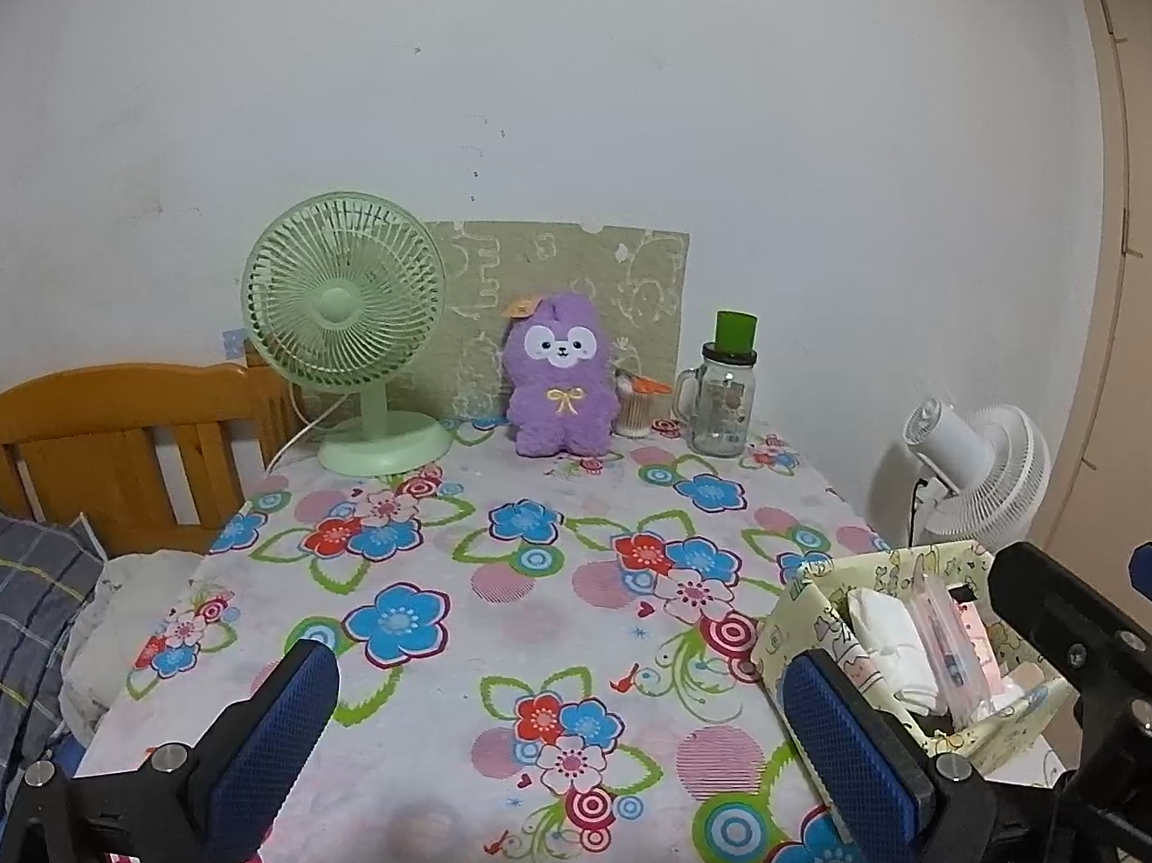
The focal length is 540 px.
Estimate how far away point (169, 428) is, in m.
0.700
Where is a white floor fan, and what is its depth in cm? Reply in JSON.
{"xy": [990, 466], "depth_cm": 67.2}
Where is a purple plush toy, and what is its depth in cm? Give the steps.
Location: (563, 403)
Opposite edges: (510, 379), (609, 371)
Size in pixels = √((609 - 510)² + (379 - 371)²) = 99 px
Real size ≈ 12.6 cm
Distance = focal length × real size / size in pixels = 540 × 12.6 / 99 = 68.7 cm
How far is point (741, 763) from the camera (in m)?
0.287
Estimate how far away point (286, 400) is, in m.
0.691
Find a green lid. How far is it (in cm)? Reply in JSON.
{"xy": [734, 328], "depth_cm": 61.7}
